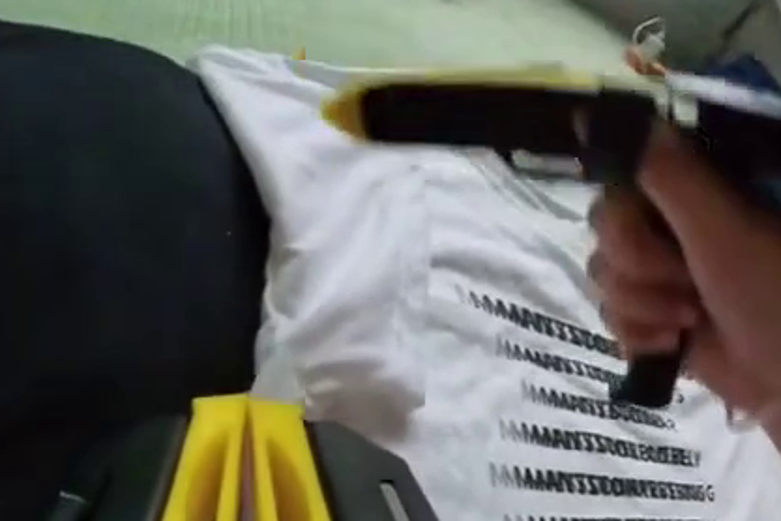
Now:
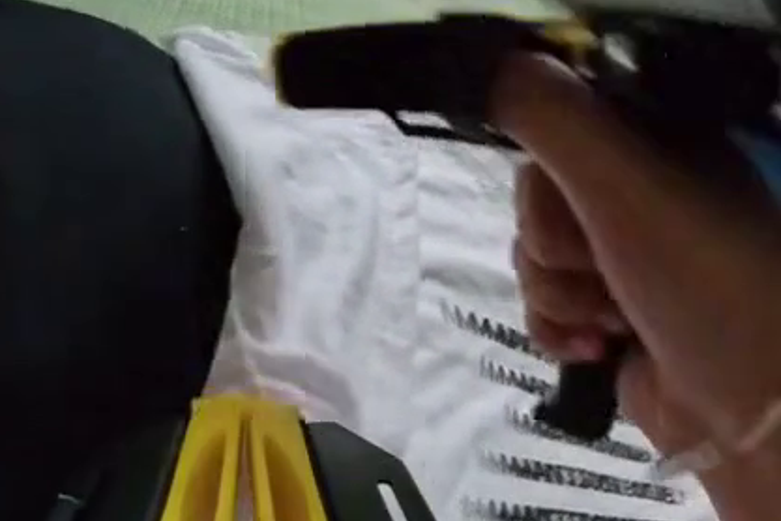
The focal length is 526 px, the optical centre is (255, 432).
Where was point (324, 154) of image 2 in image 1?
[342, 156]
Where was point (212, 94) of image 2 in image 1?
[237, 108]
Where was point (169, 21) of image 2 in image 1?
[188, 41]
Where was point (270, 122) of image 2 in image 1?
[291, 131]
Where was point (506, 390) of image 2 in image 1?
[522, 366]
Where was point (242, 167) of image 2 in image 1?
[269, 173]
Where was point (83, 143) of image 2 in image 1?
[128, 159]
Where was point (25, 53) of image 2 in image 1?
[65, 80]
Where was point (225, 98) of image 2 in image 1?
[250, 111]
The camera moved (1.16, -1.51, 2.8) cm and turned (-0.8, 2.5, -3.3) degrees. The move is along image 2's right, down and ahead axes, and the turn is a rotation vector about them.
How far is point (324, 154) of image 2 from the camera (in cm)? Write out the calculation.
Same point in image 1: (342, 156)
Lens distortion: too large to triangulate
Depth by eye: about 32.7 cm
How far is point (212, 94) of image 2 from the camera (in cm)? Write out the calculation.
Same point in image 1: (237, 108)
Lens distortion: too large to triangulate
Depth by eye: about 27.7 cm
